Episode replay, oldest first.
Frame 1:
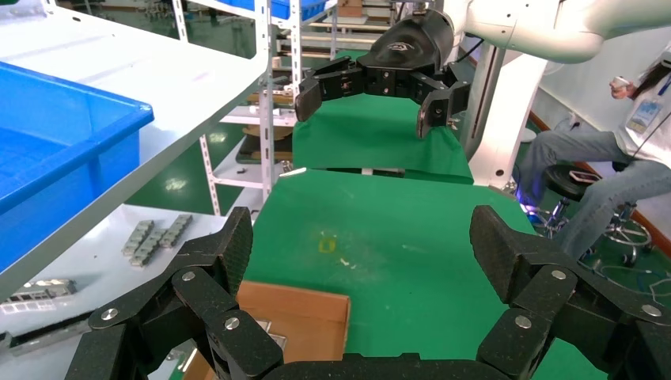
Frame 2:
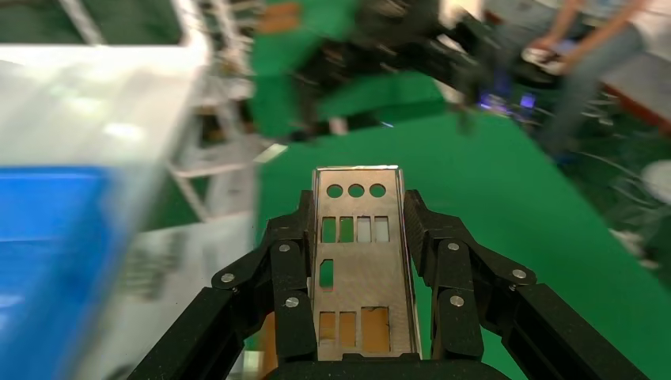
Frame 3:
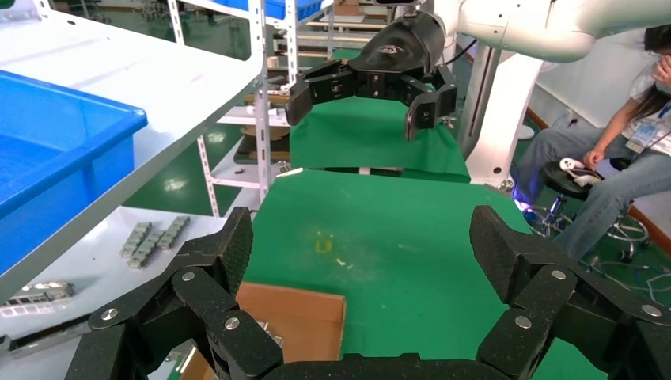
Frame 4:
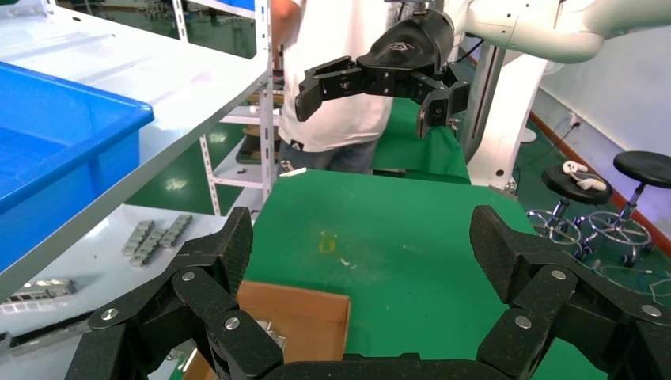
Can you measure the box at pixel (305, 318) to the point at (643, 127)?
around 2736 millimetres
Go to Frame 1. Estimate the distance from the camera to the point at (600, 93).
around 2617 millimetres
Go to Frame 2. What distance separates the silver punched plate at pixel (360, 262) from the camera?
around 158 millimetres
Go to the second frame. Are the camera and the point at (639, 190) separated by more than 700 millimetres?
yes
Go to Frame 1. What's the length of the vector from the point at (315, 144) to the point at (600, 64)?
around 2577 millimetres
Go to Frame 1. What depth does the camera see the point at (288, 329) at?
around 525 millimetres
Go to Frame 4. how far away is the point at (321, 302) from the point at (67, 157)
around 373 millimetres
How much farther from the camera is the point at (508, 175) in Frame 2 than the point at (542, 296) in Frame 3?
594 millimetres
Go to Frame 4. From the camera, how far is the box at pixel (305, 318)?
around 543 millimetres
